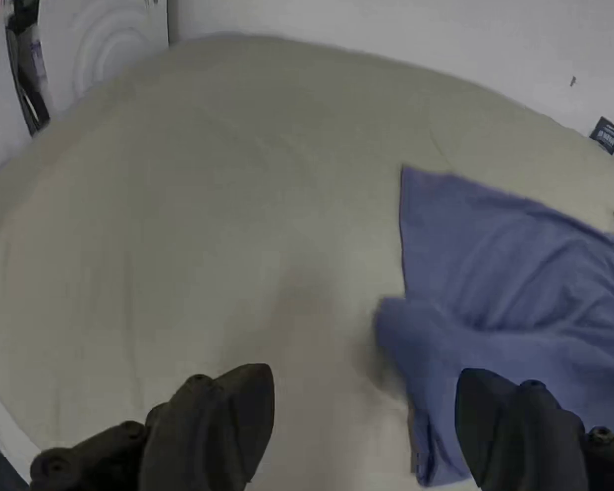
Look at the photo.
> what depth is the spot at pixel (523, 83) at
705 mm.
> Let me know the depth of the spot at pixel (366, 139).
372 mm.
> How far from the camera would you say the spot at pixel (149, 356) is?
185 mm.
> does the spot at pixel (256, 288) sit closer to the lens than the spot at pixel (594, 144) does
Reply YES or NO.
YES.
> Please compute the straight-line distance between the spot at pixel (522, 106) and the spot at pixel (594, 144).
394 mm.
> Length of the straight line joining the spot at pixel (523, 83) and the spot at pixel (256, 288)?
1140 mm.
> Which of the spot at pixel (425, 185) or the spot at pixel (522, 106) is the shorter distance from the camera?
The spot at pixel (425, 185).
